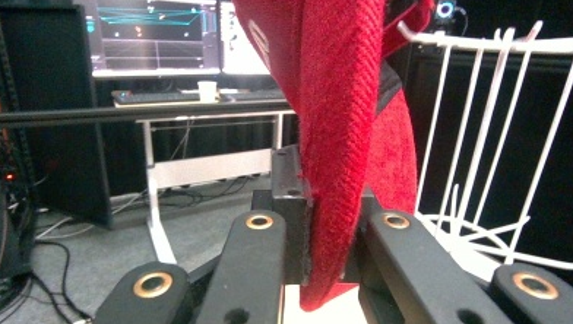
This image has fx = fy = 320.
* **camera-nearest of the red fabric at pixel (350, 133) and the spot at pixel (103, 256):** red fabric at pixel (350, 133)
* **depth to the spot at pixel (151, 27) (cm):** 139
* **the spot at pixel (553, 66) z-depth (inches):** 45
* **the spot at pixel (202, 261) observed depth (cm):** 152
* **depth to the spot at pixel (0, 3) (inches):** 53
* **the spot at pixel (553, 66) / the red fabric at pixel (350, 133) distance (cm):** 146
